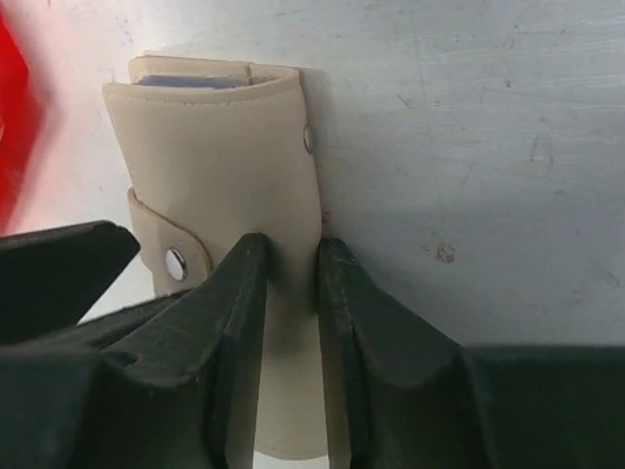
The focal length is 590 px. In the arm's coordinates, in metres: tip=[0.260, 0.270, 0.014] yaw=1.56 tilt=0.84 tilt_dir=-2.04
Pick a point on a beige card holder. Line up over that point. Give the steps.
Beige card holder: pixel (214, 142)
Spot straight below the gripper: (292, 248)
Error right in the image ≈ -0.019 m
Error up in the image ≈ 0.026 m
Image right, in the arm's axes = (cos(yaw), sin(yaw)) = (cos(1.56), sin(1.56)) = (0.011, 1.000)
Image up, in the arm's axes = (-sin(yaw), cos(yaw)) = (-1.000, 0.011)
Move = error right × image right + error up × image up = -0.019 × (0.011, 1.000) + 0.026 × (-1.000, 0.011) = (-0.026, -0.019) m
Target = tip + move = (0.260, 0.270) + (-0.026, -0.019) = (0.234, 0.251) m
Distance to move = √((-0.026)² + (-0.019)²) = 0.032 m
Lined up before moving (within 0.02 m)? 0.032 ≥ 0.02, so no
